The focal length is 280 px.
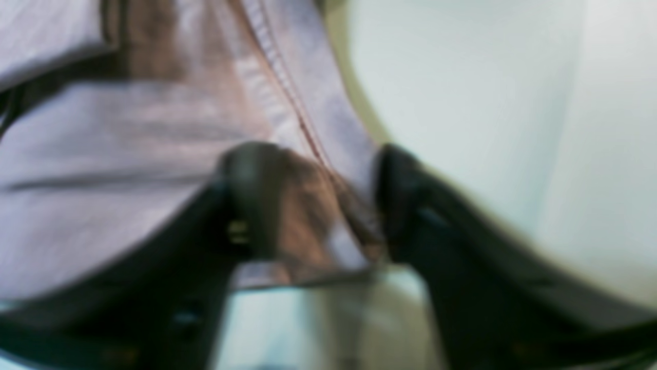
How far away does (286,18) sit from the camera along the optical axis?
0.353ft

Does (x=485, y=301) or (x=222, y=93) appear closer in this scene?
(x=485, y=301)

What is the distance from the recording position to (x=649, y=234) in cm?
11.2

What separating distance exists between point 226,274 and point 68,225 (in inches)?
2.93

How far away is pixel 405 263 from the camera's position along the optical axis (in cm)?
9.2

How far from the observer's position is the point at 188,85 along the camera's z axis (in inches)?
4.25

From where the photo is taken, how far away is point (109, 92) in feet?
0.35

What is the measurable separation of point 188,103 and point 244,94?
0.02 m

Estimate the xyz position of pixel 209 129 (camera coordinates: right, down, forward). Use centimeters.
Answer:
(-4.6, -2.1, 10.7)

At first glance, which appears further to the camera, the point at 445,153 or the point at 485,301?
the point at 445,153

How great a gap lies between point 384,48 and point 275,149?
6.3cm

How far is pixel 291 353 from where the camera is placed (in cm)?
11.1

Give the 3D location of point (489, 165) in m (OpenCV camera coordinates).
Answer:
(0.065, -0.008, 0.113)

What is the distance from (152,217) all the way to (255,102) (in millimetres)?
59

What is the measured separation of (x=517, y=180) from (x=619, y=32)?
0.262 ft

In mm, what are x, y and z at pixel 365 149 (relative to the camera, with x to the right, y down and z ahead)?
(13, -13, 103)

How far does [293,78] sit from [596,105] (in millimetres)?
125

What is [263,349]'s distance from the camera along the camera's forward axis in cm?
11.1

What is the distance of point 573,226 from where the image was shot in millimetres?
112

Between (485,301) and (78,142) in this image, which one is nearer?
(485,301)

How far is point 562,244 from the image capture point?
0.365 ft
